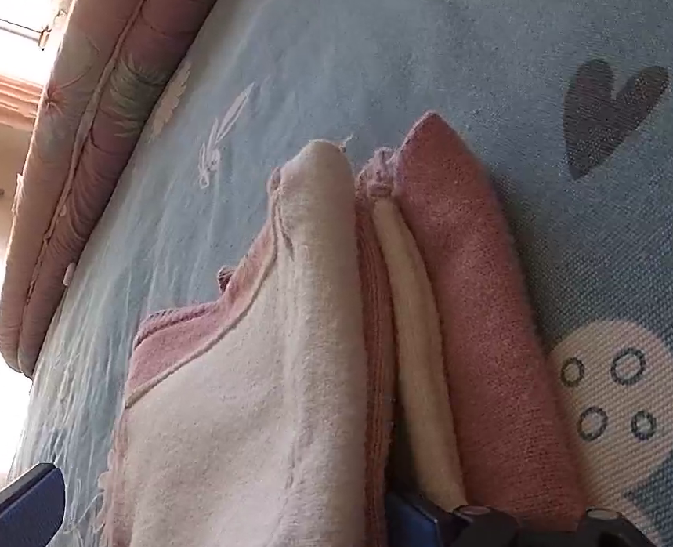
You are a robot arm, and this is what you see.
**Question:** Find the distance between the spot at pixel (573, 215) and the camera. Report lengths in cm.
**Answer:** About 15.6 centimetres.

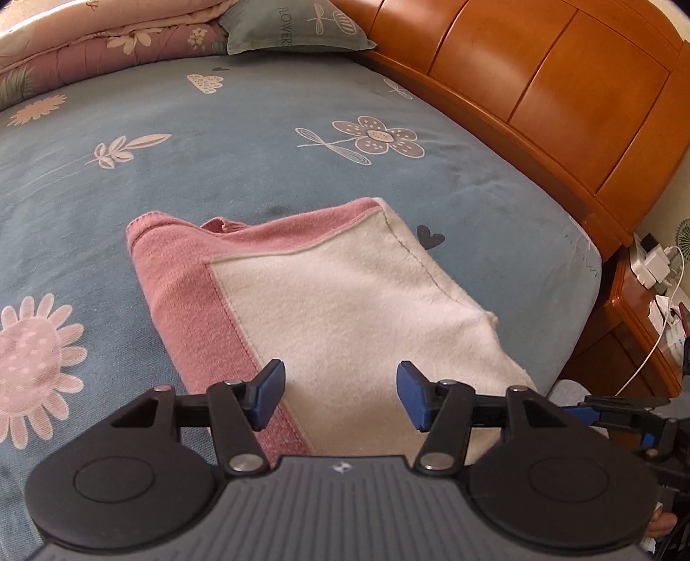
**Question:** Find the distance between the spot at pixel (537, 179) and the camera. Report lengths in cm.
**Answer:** About 60.9 centimetres.

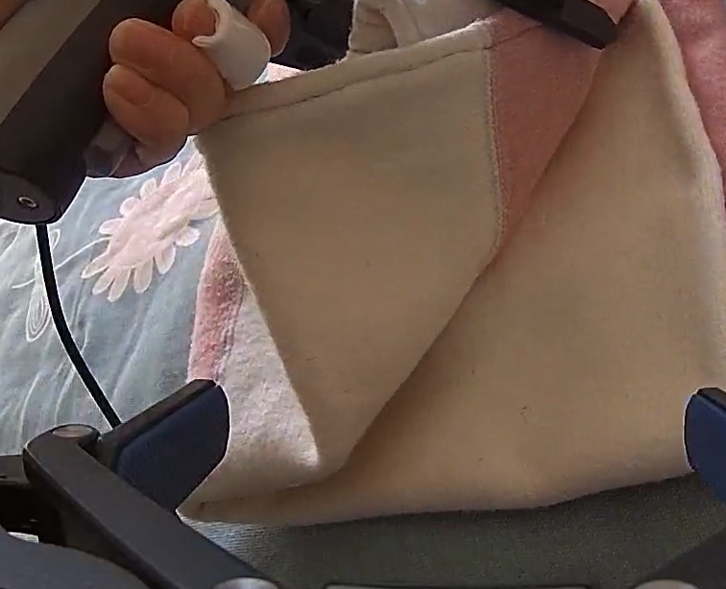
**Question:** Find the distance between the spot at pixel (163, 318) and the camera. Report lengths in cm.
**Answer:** About 41.1 centimetres.

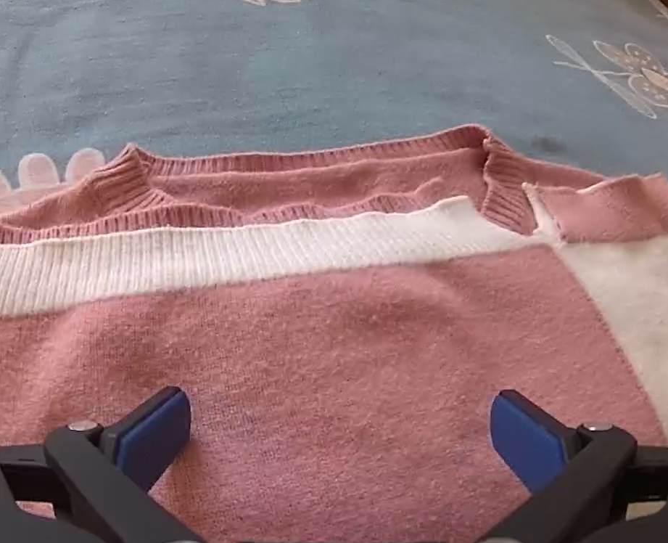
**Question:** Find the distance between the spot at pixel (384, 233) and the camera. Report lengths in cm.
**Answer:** About 23.5 centimetres.

